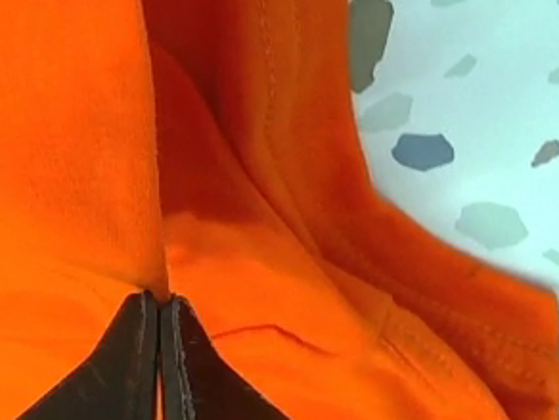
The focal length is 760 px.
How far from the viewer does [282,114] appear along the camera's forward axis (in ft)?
0.662

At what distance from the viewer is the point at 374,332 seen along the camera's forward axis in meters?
0.224

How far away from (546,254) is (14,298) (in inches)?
6.39

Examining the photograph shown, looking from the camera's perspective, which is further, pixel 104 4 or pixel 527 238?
pixel 527 238

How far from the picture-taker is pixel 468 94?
0.200 meters

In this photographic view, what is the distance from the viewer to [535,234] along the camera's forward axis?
224 mm

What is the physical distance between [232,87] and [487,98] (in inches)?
2.54

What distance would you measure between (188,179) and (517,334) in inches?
4.37

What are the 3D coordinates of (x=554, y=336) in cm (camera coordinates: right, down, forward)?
(8.1, 3.8, 24.0)

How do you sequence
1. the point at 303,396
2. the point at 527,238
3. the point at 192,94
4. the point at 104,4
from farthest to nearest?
the point at 303,396, the point at 527,238, the point at 192,94, the point at 104,4

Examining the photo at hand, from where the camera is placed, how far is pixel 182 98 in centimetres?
20.0

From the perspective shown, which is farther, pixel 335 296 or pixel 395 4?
pixel 335 296

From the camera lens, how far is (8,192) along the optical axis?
7.57 inches

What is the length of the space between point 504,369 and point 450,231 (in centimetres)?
5.0

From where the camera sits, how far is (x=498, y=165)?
212 mm

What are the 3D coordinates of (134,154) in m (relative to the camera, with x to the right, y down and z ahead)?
(-0.035, -0.014, 0.181)

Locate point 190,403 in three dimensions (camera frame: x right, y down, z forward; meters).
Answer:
(-0.011, 0.023, 0.088)

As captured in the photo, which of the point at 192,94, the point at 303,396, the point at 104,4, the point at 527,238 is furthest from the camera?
the point at 303,396

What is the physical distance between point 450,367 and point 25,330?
0.463 ft

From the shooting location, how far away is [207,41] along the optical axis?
0.637 ft

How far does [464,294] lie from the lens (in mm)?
234

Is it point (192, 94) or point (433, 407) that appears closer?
point (192, 94)

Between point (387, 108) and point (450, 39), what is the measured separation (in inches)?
0.92
